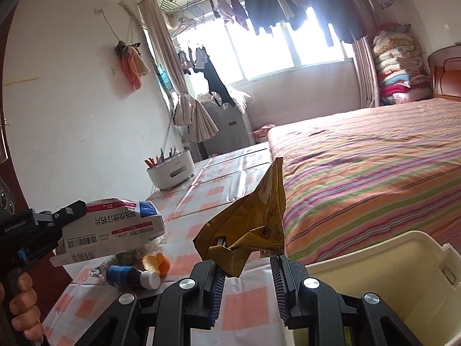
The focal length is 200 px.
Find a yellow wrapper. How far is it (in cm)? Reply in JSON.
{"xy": [246, 231], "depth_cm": 11.2}
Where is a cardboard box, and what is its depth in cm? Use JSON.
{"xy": [115, 228], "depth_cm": 18.6}
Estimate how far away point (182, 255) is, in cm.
35.5
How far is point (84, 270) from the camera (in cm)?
39.4
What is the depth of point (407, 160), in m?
0.37
